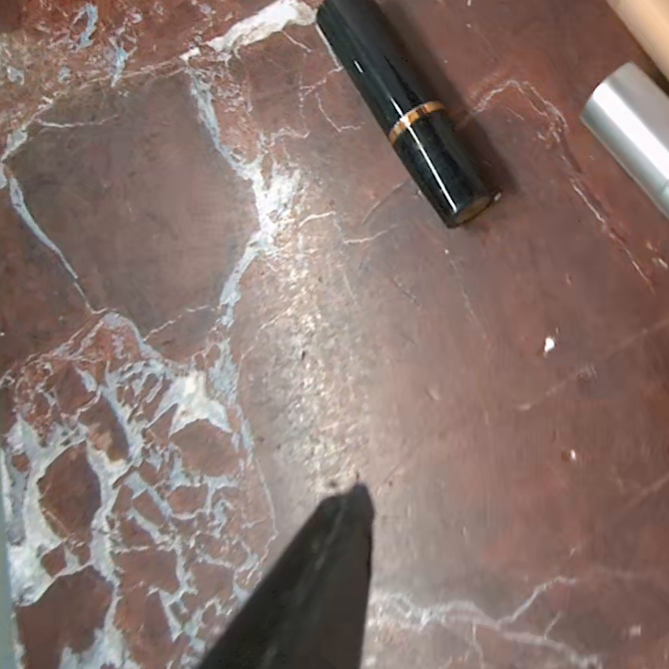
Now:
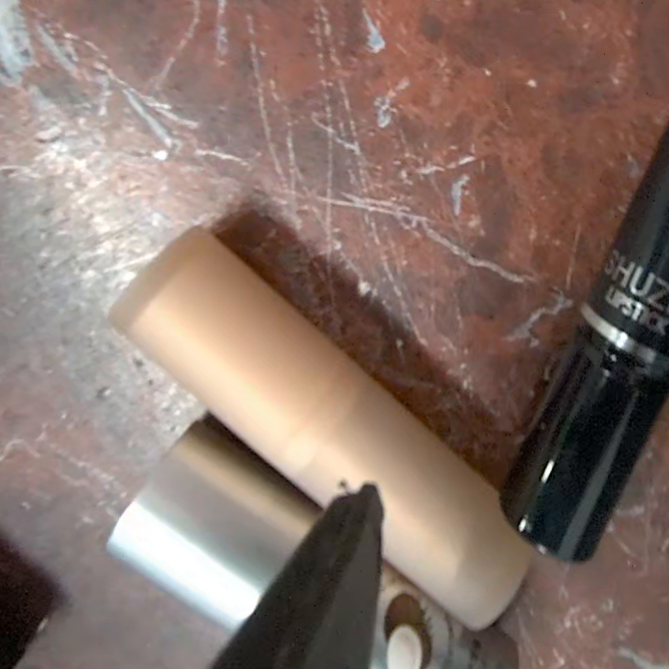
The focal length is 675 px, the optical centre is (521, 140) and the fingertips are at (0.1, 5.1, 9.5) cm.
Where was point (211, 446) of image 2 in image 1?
[641, 79]
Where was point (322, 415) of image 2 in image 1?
out of view
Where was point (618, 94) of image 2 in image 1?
out of view
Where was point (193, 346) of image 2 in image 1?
[656, 6]
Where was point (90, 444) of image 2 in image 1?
[553, 92]
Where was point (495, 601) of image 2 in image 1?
out of view
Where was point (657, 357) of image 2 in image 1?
out of view
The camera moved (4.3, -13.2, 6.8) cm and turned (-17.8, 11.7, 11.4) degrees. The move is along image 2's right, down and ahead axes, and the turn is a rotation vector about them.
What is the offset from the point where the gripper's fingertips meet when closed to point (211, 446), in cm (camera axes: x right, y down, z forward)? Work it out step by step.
Match in image 1: (641, 79)
Lens distortion: small
Without the rotation = (641, 79) rotated by (17.8, -11.7, -11.4) degrees = (468, -154)
Shift in y = -154 - 446 = -600 px
Pixels from centre = -154 - 140 = -294 px
Depth = (focal length * move down - pixels from centre * move ahead) / shift = (675 * (-13.2) - (-294) * 6.8) / (-600) = (-8910 - (-1999.2)) / (-600) = -6910.8 / (-600) = 11.5 cm
Right of the camera: about -5.3 cm
Down from the camera: about 4.9 cm
Offset = (right, down, depth) - fingertips = (-5.3, 4.9, 11.5) - (0.1, 5.1, 9.5) = (-5.4, -0.2, 2.0) cm
Would the fingertips close on that exact spot? no
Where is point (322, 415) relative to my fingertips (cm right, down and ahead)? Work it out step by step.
Match in image 1: out of view, so can't triangulate
Estimated depth: about 11.9 cm
Right of the camera: about -3.5 cm
Down from the camera: about 4.5 cm
Offset = (right, down, depth) - fingertips = (-3.5, 4.5, 11.9) - (0.1, 5.1, 9.5) = (-3.6, -0.6, 2.4) cm
Would the fingertips close on that exact spot? no
